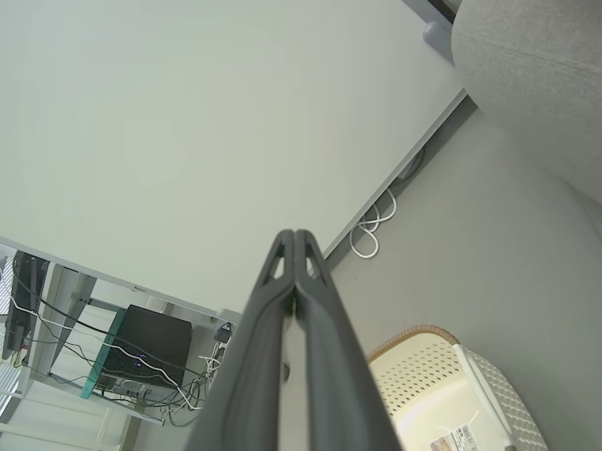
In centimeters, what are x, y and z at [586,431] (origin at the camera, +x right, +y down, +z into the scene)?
(34.9, 25.2, 35.4)

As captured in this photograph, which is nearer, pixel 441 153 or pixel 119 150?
pixel 119 150

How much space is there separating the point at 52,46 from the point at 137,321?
1.919 metres

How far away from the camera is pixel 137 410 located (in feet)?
6.242

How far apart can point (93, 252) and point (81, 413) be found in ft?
8.169

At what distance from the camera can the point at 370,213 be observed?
92.1 cm

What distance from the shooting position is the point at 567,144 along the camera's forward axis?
10.05 inches

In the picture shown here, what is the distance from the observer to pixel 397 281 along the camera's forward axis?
726mm

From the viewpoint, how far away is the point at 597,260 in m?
0.418

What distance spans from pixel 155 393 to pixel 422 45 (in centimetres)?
212.4

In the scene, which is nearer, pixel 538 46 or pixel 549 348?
pixel 538 46

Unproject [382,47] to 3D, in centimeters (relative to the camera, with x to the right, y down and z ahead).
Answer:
(16.5, -36.4, 61.9)

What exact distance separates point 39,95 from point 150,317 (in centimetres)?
185.7

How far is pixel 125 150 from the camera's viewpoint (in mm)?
676

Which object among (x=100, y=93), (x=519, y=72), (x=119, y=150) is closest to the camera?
(x=519, y=72)

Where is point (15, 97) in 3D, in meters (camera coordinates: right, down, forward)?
(-0.582, -0.262, 0.586)

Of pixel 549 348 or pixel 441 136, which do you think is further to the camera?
pixel 441 136

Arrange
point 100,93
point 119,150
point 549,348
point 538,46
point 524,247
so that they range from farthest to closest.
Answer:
point 119,150, point 100,93, point 524,247, point 549,348, point 538,46

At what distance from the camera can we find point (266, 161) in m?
0.730

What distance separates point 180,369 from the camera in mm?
1876

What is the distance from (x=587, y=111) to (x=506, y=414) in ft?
0.984

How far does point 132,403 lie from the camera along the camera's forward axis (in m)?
1.843

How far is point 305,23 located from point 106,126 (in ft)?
1.527
